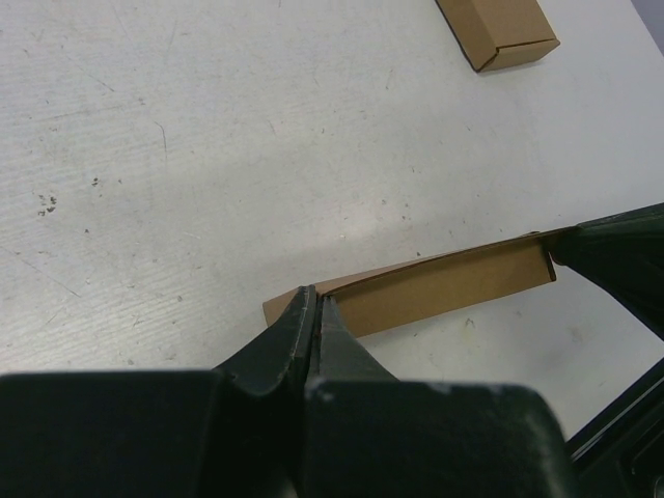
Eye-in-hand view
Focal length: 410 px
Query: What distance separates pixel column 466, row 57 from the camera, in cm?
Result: Roughly 34.9 centimeters from the viewpoint.
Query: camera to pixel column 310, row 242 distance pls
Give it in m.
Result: Around 0.256 meters.
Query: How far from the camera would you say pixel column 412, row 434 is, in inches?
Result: The depth is 1.2 inches.
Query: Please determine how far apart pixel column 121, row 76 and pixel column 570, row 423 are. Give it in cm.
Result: I'd say 37.7 centimeters.
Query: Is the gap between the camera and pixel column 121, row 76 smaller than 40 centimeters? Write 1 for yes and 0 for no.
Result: 1
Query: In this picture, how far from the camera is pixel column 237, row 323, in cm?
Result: Roughly 22.8 centimeters from the viewpoint.
